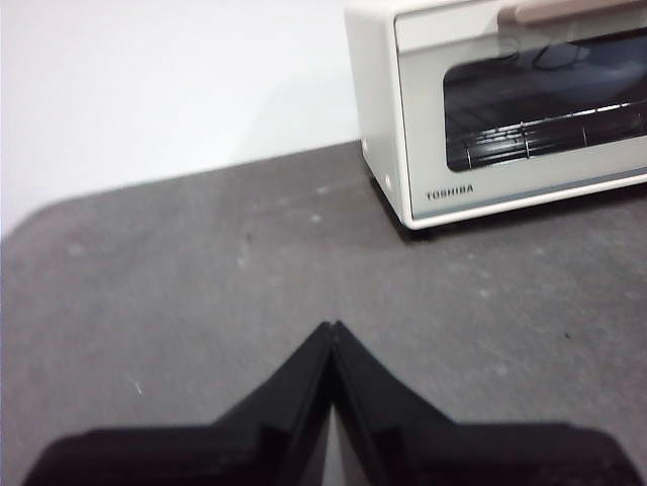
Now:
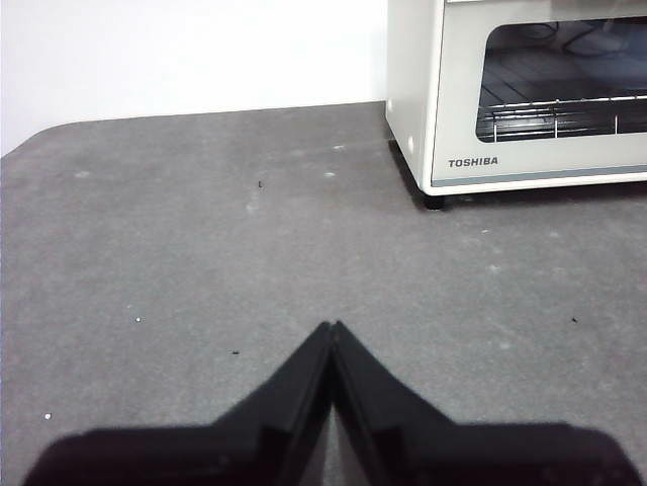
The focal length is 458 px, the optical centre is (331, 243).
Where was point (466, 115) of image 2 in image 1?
[435, 150]
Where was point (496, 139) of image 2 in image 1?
[471, 165]
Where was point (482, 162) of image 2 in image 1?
[458, 191]
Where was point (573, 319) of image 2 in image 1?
[566, 335]
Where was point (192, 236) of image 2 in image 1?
[187, 298]
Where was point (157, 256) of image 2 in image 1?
[154, 323]
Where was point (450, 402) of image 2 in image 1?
hidden
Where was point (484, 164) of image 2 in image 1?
[460, 193]
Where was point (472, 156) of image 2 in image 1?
[448, 187]
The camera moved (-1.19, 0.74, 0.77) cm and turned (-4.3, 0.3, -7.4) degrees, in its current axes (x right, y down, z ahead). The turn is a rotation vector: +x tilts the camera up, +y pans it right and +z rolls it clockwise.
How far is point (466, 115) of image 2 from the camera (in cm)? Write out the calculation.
Same point in image 1: (435, 150)
Lens distortion: small
With the camera's turn undone = (435, 150) rotated by (4.3, -0.3, 7.4) degrees = (448, 128)
Disparity in x = 448 - 466 = -18 px
Pixels from centre = 448 - 331 = 117 px
Depth = (focal length * move right - pixels from centre * move ahead) / disparity = (458 * (-1.19) - 117 * 0.77) / (-18) = (-545.02 - 90.09) / (-18) = -635.11 / (-18) = 35.3 cm
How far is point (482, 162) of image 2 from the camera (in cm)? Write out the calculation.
Same point in image 1: (458, 191)
Lens distortion: small
With the camera's turn undone = (458, 191) rotated by (4.3, -0.3, 7.4) degrees = (465, 173)
Disparity in x = 465 - 482 = -17 px
Pixels from centre = 465 - 331 = 134 px
Depth = (focal length * move right - pixels from centre * move ahead) / disparity = (458 * (-1.19) - 134 * 0.77) / (-17) = (-545.02 - 103.18) / (-17) = -648.2 / (-17) = 38.1 cm
